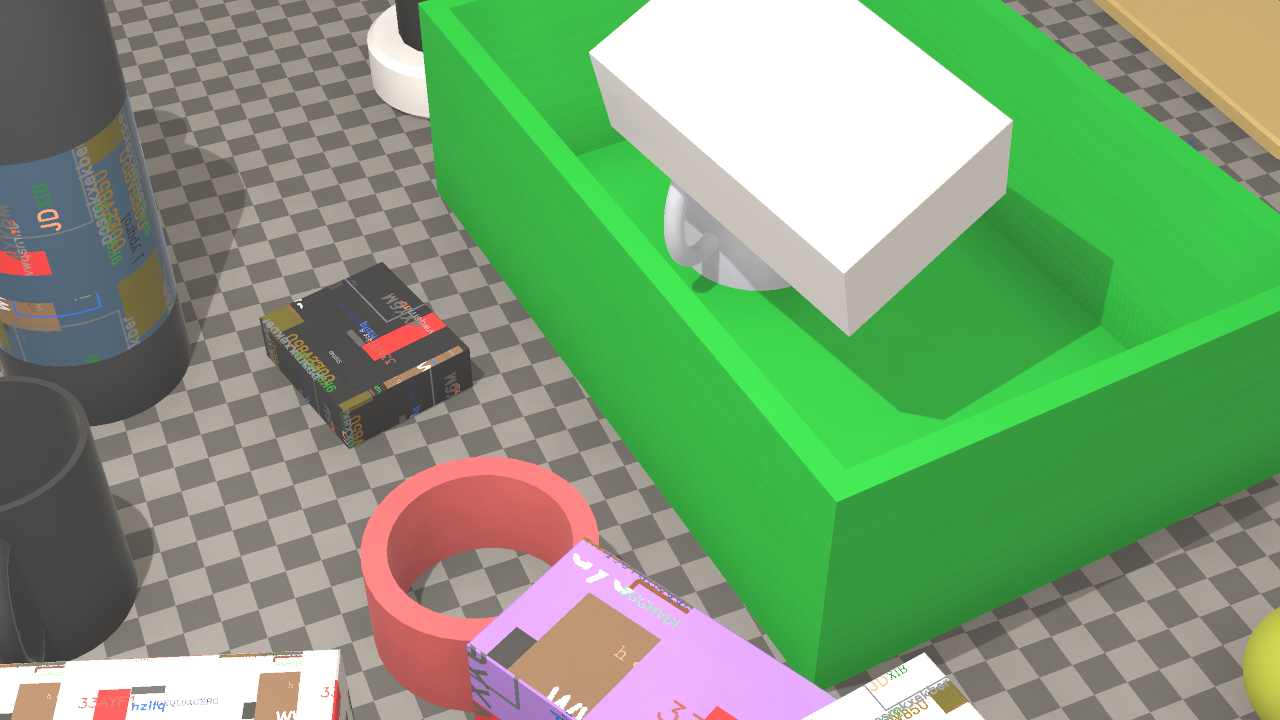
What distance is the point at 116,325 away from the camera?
768 mm

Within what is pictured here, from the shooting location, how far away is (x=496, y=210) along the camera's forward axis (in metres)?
0.848

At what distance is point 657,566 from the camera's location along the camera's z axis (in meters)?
0.740

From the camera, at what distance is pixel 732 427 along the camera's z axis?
0.671 m

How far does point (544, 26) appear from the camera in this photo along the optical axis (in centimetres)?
88.2

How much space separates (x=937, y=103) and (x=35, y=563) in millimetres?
411

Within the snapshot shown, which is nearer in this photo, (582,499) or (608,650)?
(608,650)

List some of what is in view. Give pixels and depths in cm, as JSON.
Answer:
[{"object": "box", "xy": [366, 353], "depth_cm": 79.9}]

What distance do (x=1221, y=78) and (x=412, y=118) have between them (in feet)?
1.560

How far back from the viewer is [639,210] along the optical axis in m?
0.915

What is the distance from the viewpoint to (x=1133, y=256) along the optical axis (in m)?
0.808

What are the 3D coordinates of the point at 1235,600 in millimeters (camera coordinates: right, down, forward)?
(257, 104, 728)

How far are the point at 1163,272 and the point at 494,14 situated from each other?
0.355 meters

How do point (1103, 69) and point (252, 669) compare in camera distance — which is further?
point (1103, 69)

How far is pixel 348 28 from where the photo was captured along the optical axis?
3.441 ft

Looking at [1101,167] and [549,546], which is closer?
[549,546]

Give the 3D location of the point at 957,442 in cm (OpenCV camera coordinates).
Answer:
(11.9, 3.1, 63.0)

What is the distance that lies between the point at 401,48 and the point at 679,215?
0.825ft
